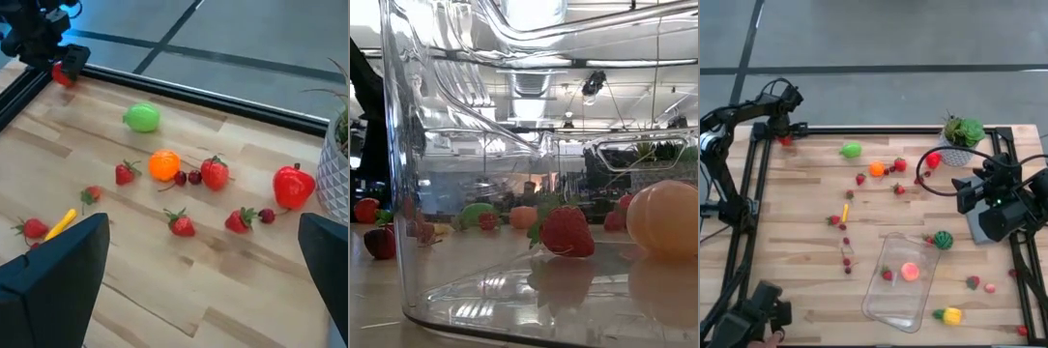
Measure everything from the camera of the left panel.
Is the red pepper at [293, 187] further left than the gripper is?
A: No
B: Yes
A: No
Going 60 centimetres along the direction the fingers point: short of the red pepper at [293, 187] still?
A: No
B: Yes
A: No
